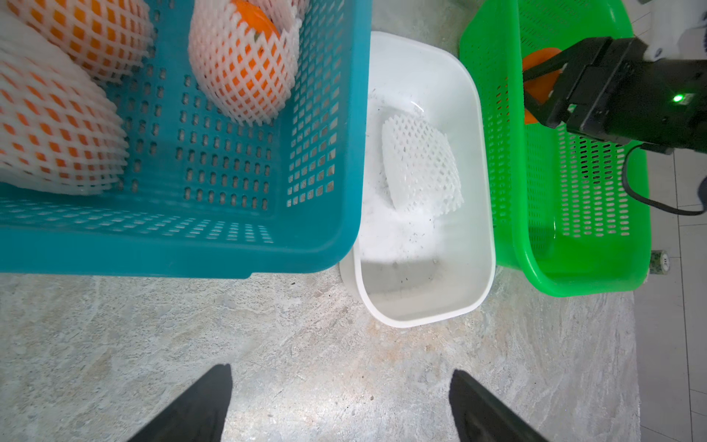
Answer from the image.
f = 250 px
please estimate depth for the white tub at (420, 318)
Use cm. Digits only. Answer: 21.3
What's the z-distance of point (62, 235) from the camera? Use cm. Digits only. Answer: 10.0
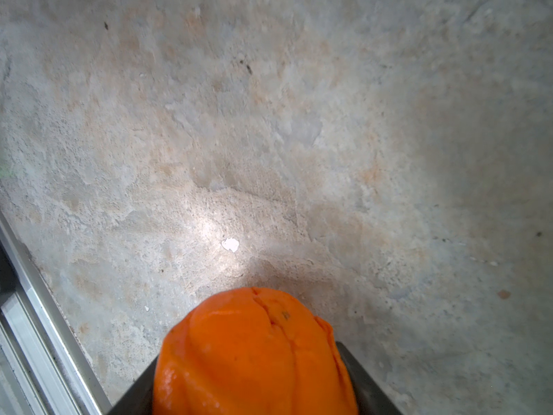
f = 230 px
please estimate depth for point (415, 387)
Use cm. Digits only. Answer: 11.1
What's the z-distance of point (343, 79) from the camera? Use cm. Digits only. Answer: 11.6
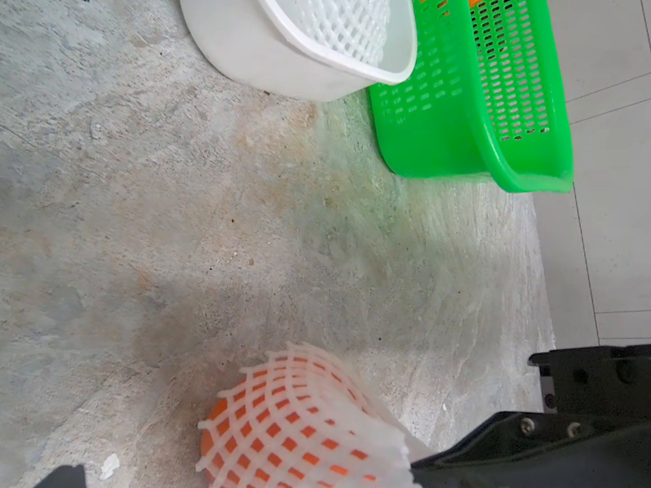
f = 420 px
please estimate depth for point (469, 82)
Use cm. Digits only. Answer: 27.7
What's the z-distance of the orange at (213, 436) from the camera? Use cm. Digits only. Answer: 17.1
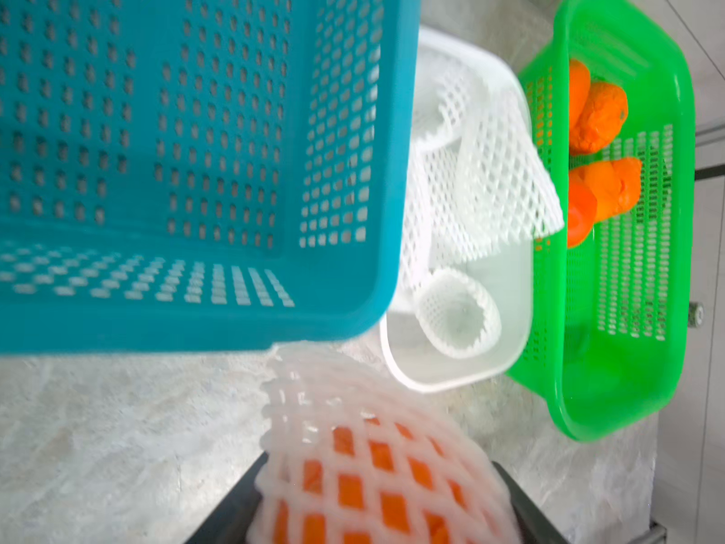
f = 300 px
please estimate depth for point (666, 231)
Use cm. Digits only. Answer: 36.2
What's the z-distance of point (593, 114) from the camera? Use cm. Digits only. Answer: 32.1
